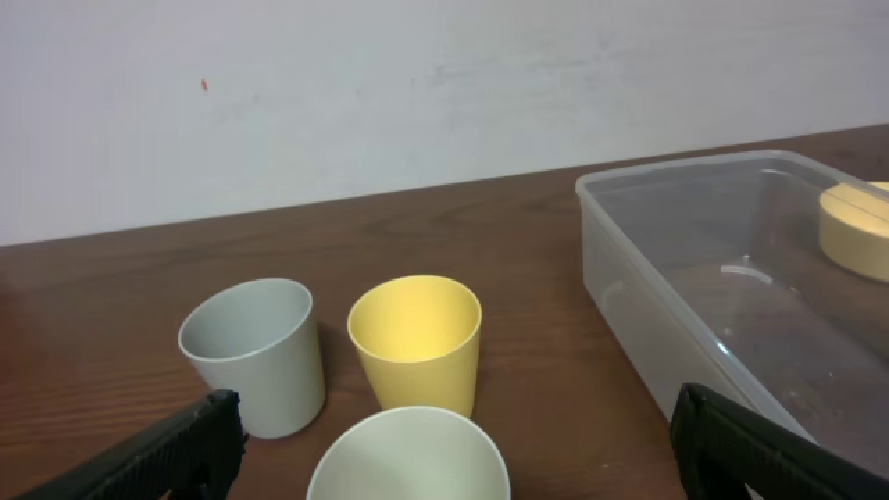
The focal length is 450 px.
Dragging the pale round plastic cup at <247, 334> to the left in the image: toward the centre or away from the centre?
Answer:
away from the centre
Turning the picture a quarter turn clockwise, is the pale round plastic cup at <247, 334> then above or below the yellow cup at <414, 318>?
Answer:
above
